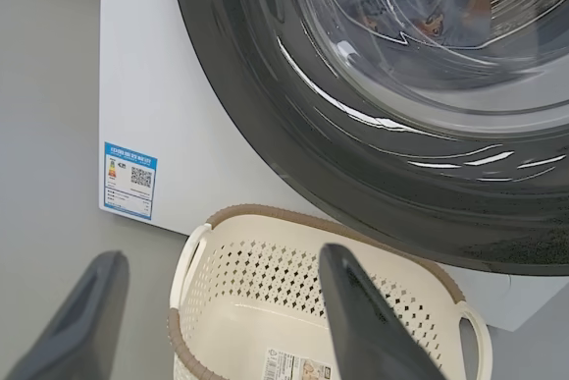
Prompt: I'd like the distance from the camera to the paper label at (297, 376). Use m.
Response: Somewhere near 0.535 meters.

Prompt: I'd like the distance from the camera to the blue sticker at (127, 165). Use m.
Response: Somewhere near 0.582 meters.

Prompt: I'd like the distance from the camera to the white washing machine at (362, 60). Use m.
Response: Somewhere near 0.441 meters.

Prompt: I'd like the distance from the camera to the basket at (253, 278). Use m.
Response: Somewhere near 0.584 meters.

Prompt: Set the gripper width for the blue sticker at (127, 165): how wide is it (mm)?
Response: About 65 millimeters, judging by the image.

